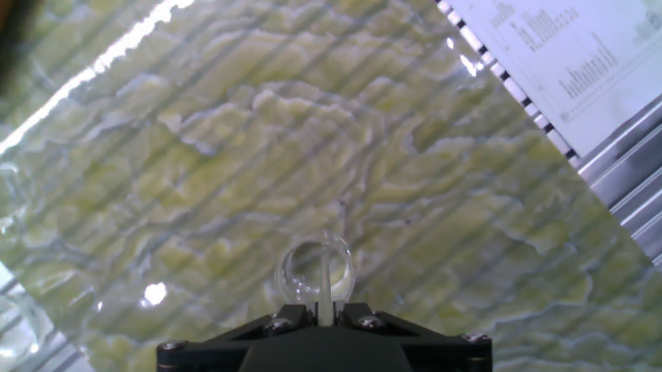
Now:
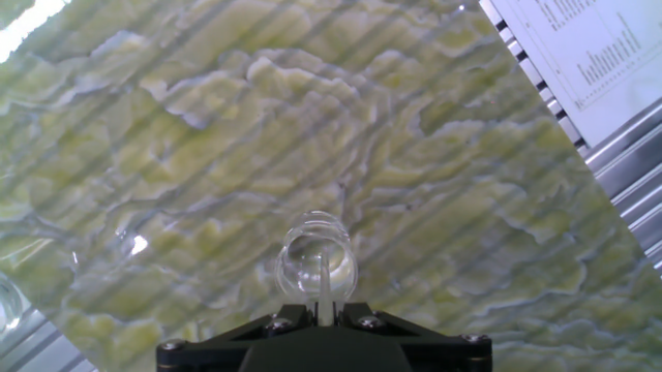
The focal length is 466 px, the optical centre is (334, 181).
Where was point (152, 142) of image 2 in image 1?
[168, 169]
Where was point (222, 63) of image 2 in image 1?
[231, 96]
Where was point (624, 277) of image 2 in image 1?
[632, 287]
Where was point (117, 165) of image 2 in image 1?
[136, 192]
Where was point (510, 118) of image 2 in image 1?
[499, 133]
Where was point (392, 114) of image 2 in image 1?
[386, 134]
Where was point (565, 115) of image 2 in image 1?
[552, 128]
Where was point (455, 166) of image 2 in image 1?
[450, 181]
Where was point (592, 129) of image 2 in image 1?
[580, 140]
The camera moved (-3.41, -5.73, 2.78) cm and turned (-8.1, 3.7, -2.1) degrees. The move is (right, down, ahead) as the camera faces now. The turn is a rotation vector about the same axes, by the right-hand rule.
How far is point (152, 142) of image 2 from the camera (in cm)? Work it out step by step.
In image 1: (168, 169)
Lens distortion: small
With the camera's turn undone = (168, 169) rotated by (8.1, -3.7, 2.1) degrees = (132, 94)
Shift in y = 94 - 142 = -48 px
Pixels from centre = 94 - 181 = -87 px
Depth = (focal length × move down - pixels from centre × move ahead) / shift = (466 × (-5.73) - (-87) × 2.78) / (-48) = (-2670.18 - (-241.86)) / (-48) = -2428.32 / (-48) = 50.6 cm
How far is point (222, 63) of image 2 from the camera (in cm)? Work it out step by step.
In image 1: (231, 96)
Lens distortion: small
With the camera's turn undone = (231, 96) rotated by (8.1, -3.7, 2.1) degrees = (199, 19)
Shift in y = 19 - 63 = -44 px
Pixels from centre = 19 - 181 = -162 px
Depth = (focal length × move down - pixels from centre × move ahead) / shift = (466 × (-5.73) - (-162) × 2.78) / (-44) = (-2670.18 - (-450.36)) / (-44) = -2219.82 / (-44) = 50.5 cm
